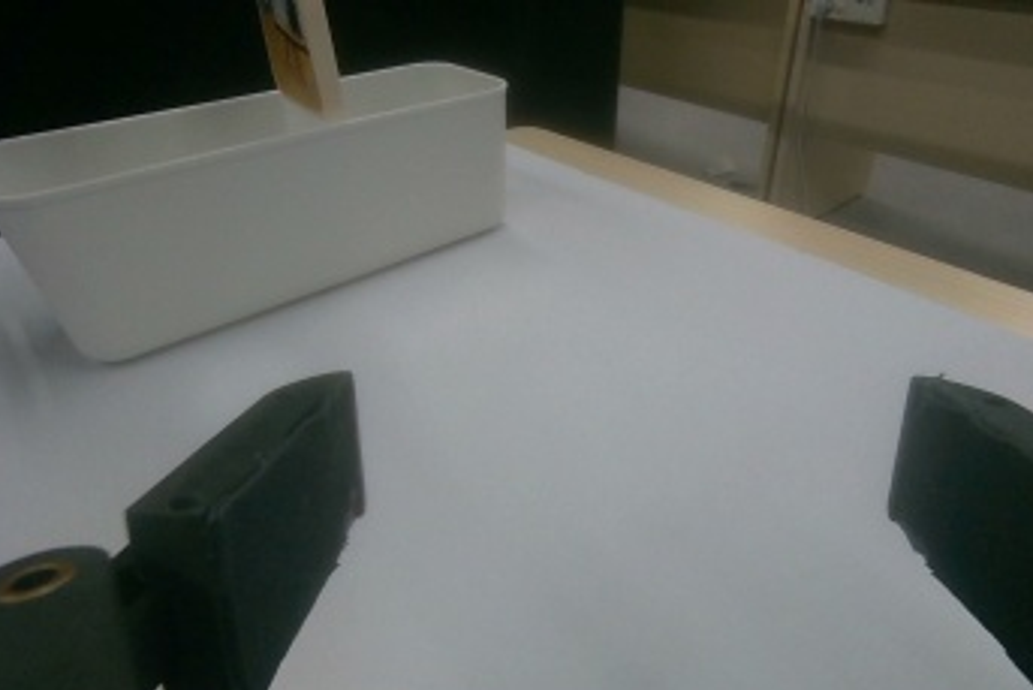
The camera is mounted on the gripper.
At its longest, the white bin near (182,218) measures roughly 255 mm.
